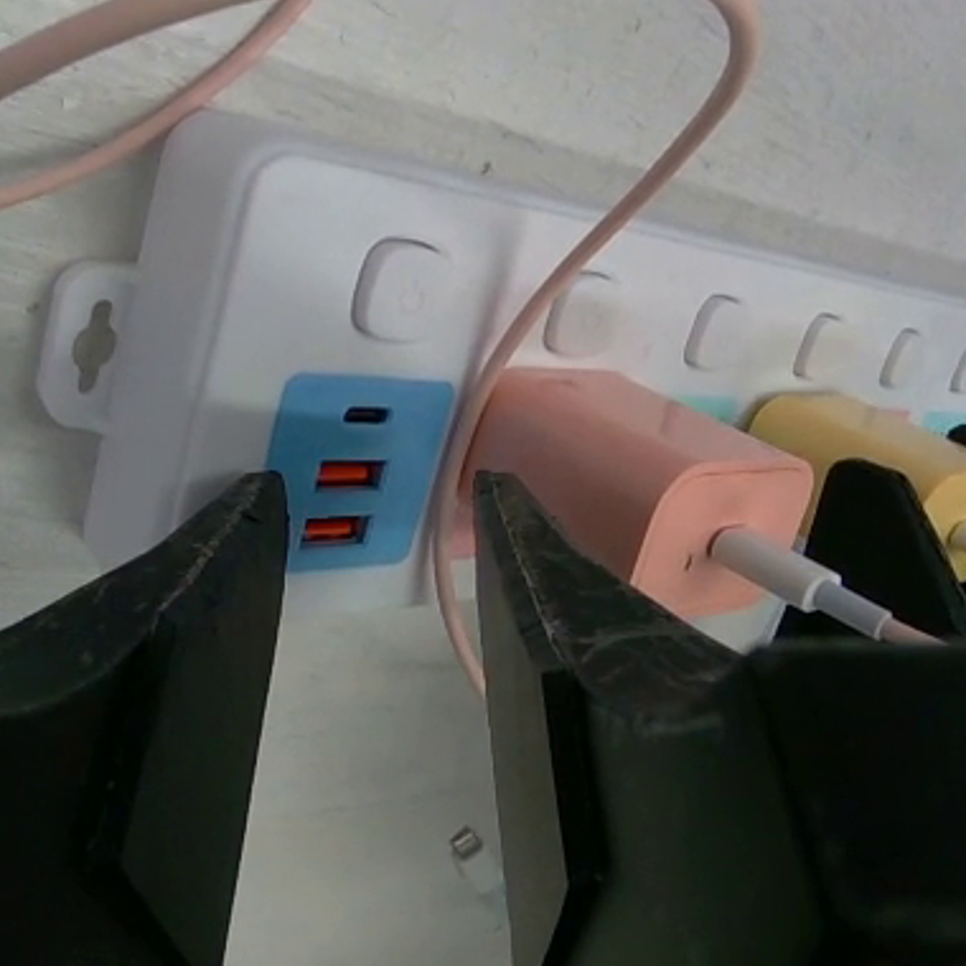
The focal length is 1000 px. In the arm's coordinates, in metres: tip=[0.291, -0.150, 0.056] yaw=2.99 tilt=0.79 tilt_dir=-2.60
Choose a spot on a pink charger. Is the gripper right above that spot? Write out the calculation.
Pink charger: pixel (634, 499)
Going straight down, the gripper lands at: (342, 470)
Gap right in the image ~ 0.027 m
Gap up in the image ~ 0.001 m
Image right, in the arm's axes = (cos(yaw), sin(yaw)) = (cos(2.99), sin(2.99)) = (-0.989, 0.151)
Image up, in the arm's axes = (-sin(yaw), cos(yaw)) = (-0.151, -0.989)
Move = gap right * image right + gap up * image up = 0.027 * (-0.989, 0.151) + 0.001 * (-0.151, -0.989) = (-0.027, 0.003) m
Goal = tip + move = (0.291, -0.150) + (-0.027, 0.003) = (0.264, -0.147) m
Length of the move = sqrt((-0.027)**2 + 0.003**2) = 0.027 m
Lined up (within 0.02 m)? 0.027 >= 0.02, so no
